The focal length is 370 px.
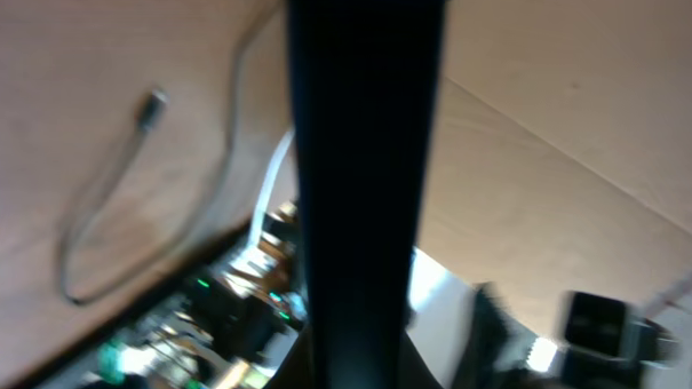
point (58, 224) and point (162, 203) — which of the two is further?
point (162, 203)

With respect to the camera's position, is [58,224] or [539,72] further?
[539,72]

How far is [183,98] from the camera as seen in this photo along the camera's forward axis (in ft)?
1.040

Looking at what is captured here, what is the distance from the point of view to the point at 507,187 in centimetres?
83.6

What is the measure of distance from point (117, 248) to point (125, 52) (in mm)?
209

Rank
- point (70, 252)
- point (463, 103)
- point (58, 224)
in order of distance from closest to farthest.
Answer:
1. point (58, 224)
2. point (70, 252)
3. point (463, 103)

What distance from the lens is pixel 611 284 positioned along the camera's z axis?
2.622 feet

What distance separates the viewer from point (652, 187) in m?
0.706

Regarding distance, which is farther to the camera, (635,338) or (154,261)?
(154,261)

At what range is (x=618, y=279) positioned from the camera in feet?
2.593

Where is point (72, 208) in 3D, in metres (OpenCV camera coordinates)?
(-0.207, 0.011, 0.284)

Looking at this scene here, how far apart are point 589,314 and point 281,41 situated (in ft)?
1.235

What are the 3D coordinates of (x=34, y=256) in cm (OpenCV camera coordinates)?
(-23.1, 4.6, 28.0)

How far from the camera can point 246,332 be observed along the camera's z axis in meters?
0.500

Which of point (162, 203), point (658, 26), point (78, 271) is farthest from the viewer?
point (658, 26)

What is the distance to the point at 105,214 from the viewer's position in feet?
1.051

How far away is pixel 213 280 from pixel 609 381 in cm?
48.6

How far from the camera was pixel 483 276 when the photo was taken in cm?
93.0

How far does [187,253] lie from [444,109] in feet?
2.036

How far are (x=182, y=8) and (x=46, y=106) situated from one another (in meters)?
0.107

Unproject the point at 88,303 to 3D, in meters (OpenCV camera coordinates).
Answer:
(-0.261, 0.111, 0.381)

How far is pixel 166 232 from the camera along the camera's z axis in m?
0.434

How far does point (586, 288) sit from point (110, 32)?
965mm
